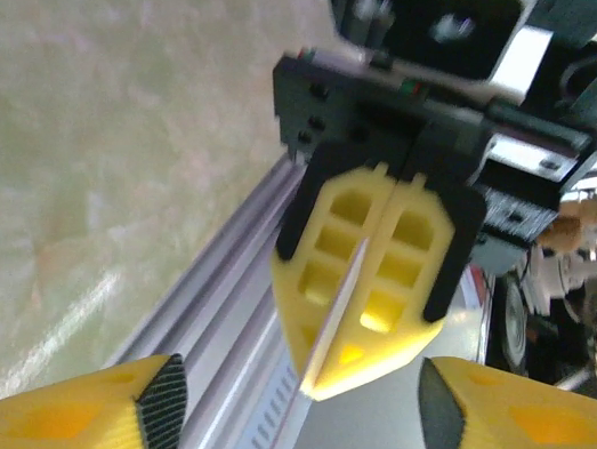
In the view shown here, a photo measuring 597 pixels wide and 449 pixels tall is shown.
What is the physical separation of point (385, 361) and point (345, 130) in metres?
0.07

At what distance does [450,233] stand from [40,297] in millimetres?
215

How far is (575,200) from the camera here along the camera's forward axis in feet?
2.60

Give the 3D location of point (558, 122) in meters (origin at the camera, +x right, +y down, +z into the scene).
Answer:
(0.078, -0.031, 0.133)

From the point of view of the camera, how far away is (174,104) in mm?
328

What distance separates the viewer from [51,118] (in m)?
0.25

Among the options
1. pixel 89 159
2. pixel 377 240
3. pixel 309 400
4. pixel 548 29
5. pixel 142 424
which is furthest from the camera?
pixel 309 400

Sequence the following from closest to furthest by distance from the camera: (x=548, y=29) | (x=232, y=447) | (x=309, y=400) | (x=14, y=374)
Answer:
(x=548, y=29) → (x=14, y=374) → (x=232, y=447) → (x=309, y=400)

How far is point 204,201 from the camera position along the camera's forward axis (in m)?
0.34

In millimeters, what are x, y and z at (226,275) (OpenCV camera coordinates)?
(-56, 40, 350)

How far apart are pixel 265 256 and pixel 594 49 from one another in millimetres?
275

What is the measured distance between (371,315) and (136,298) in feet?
0.66

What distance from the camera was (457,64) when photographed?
104mm

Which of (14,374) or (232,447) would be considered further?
(232,447)

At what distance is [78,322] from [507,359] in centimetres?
166.7

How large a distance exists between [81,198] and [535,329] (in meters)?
3.51

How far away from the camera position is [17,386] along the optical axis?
223 mm

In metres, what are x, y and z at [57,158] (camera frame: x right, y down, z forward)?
(-0.138, -0.038, 0.253)

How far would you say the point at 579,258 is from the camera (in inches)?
48.63

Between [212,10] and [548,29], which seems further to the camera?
[212,10]

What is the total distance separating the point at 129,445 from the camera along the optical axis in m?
0.07

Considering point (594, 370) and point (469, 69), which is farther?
point (594, 370)

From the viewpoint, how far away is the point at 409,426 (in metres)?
0.55
